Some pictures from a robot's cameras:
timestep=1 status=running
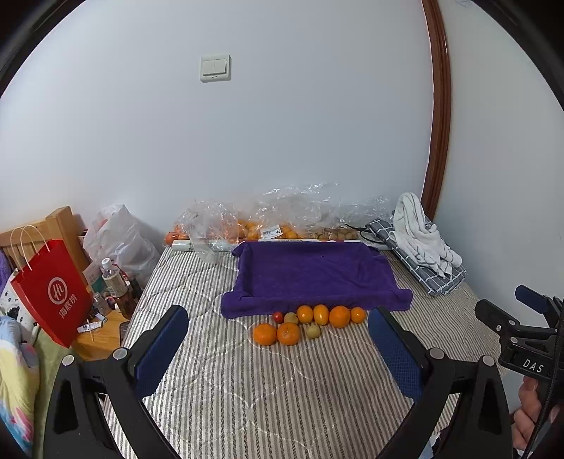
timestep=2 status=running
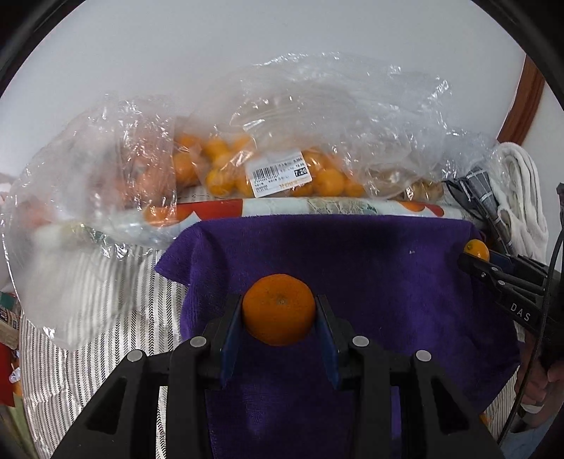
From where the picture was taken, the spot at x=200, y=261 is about 13 cm away.
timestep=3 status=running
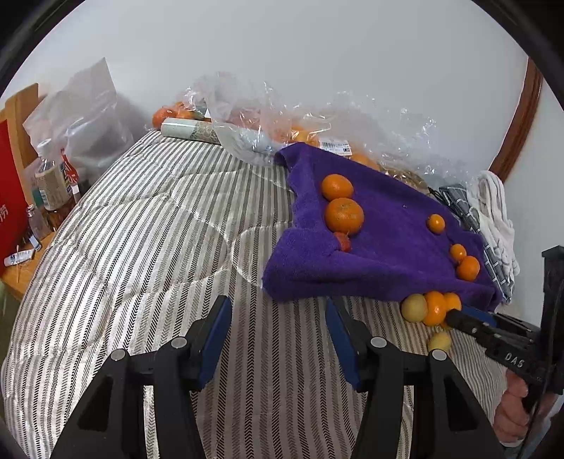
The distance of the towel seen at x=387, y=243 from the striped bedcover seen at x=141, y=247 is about 25 cm.
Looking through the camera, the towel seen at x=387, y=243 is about 24 cm away.
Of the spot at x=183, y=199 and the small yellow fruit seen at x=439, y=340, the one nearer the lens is the small yellow fruit seen at x=439, y=340.
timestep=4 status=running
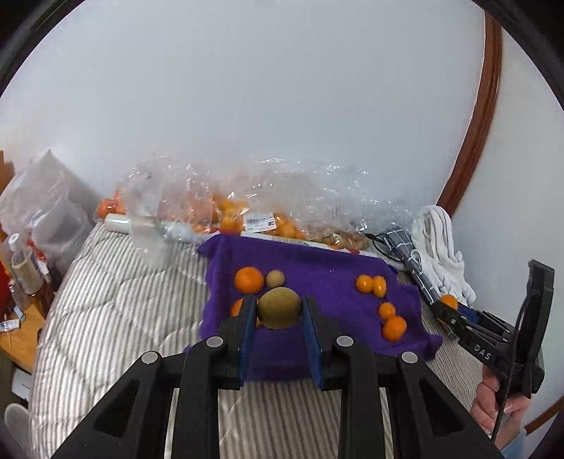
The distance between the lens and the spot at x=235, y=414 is 17 cm.
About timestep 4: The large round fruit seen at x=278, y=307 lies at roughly 11 cm from the camera.
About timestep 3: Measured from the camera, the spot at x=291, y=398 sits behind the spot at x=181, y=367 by 4 cm.
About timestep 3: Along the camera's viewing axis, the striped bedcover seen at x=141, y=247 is 15 cm out.
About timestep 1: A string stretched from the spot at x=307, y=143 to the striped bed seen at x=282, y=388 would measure 62 cm.
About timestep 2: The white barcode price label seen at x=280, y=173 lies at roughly 20 cm from the camera.
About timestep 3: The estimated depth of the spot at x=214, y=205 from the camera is 20 cm.
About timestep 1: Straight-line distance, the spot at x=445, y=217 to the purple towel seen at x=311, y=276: 62 cm.
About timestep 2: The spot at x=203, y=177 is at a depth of 20 cm.
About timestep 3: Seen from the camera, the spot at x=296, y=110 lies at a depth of 35 cm.
